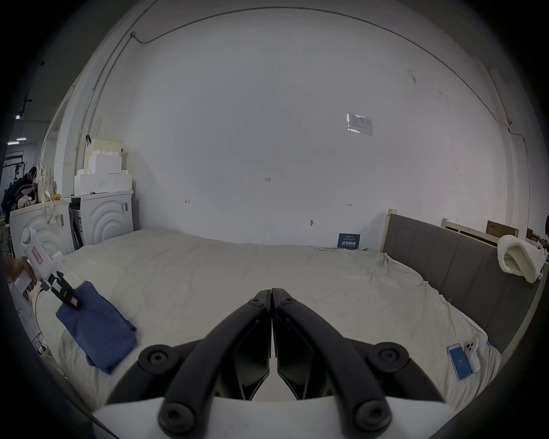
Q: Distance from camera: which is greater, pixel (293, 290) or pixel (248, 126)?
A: pixel (248, 126)
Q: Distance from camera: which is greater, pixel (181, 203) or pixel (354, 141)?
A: pixel (181, 203)
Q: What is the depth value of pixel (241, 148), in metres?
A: about 1.092m
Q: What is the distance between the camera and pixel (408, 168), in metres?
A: about 1.017m
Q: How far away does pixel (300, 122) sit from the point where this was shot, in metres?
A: about 1.030m
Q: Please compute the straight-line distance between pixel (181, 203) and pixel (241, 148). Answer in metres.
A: about 0.658m
